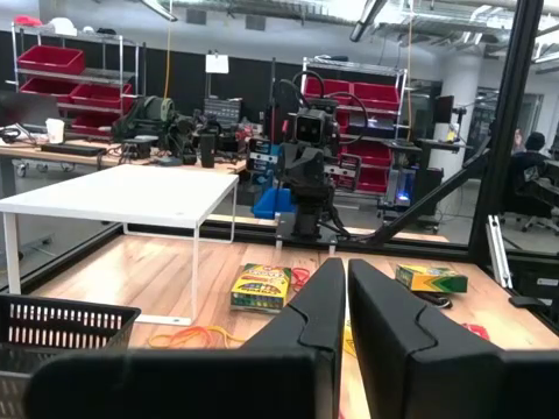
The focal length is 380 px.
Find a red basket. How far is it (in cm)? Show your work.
Location: (44, 58)
Edge pixels: (22, 55), (84, 63)
Span in pixels = sqrt((84 - 22)**2 + (63 - 55)**2) = 63 px
Actual span ~ 55.5 cm
Depth = focal length * actual span / span in pixels = 380 * 55.5 / 63 = 334.8 cm
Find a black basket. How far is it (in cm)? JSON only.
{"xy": [0, 336], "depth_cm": 38.2}
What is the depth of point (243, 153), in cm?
256.1
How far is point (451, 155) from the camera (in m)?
3.811
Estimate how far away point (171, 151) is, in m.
2.178
